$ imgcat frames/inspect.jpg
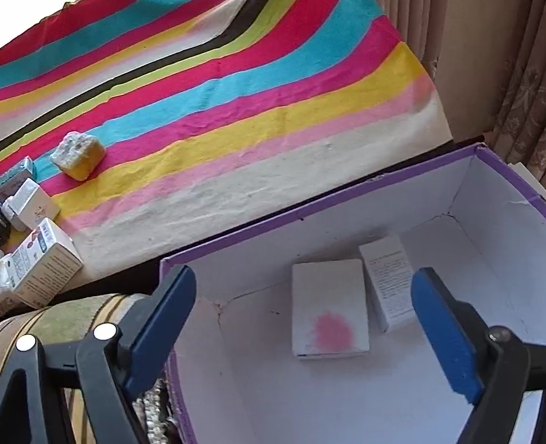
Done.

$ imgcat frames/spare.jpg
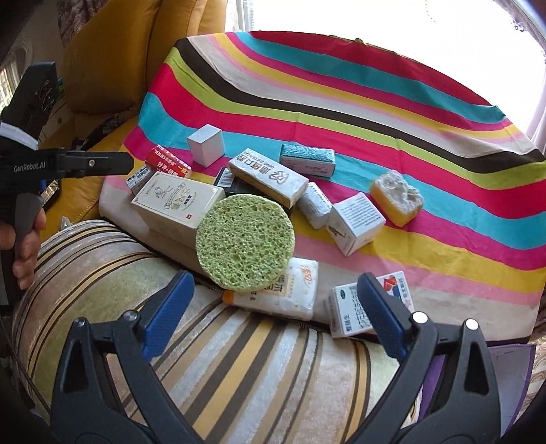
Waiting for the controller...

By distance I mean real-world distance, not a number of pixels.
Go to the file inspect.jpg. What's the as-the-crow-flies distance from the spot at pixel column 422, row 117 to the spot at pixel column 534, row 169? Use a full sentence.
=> Measured in 3D, the distance from the spot at pixel column 422, row 117 to the spot at pixel column 534, row 169 is 74.7 centimetres.
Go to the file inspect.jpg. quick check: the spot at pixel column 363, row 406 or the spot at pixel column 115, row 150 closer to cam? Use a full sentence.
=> When the spot at pixel column 363, row 406 and the spot at pixel column 115, row 150 are compared by distance to the camera, the closer is the spot at pixel column 363, row 406.
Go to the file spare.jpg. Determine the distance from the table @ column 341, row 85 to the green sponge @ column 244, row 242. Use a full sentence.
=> From the table @ column 341, row 85 to the green sponge @ column 244, row 242 it is 50.1 centimetres.
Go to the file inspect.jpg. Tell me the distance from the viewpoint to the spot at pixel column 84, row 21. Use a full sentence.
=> The spot at pixel column 84, row 21 lies at roughly 48.6 centimetres from the camera.
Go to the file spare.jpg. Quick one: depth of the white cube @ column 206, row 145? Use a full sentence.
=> The white cube @ column 206, row 145 appears at a camera distance of 26.0 centimetres.
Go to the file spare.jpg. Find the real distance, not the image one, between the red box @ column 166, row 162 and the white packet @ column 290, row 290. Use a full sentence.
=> The vector from the red box @ column 166, row 162 to the white packet @ column 290, row 290 has a length of 19.6 centimetres.
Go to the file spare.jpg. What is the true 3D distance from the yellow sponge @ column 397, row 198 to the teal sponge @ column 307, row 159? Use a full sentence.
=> The direct distance between the yellow sponge @ column 397, row 198 and the teal sponge @ column 307, row 159 works out to 11.9 centimetres.
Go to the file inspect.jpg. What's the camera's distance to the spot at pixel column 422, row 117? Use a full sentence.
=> The camera is separated from the spot at pixel column 422, row 117 by 26.7 centimetres.
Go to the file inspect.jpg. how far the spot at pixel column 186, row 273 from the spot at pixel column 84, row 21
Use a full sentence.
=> The real-world distance between the spot at pixel column 186, row 273 and the spot at pixel column 84, row 21 is approximately 69.4 centimetres.
